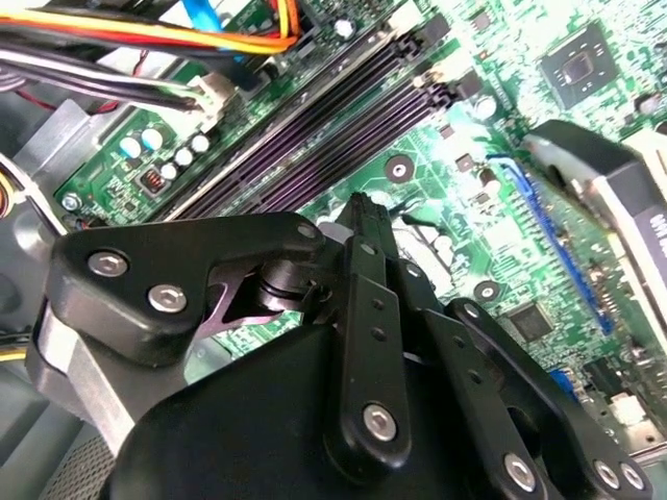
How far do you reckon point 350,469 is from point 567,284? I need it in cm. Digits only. 17.2
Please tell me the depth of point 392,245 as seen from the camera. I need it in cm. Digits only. 13.7
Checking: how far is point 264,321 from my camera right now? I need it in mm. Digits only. 110
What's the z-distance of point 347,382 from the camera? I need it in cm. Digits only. 6.8
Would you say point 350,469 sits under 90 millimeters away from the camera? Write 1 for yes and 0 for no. 1
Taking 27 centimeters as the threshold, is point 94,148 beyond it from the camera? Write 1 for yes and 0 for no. 0
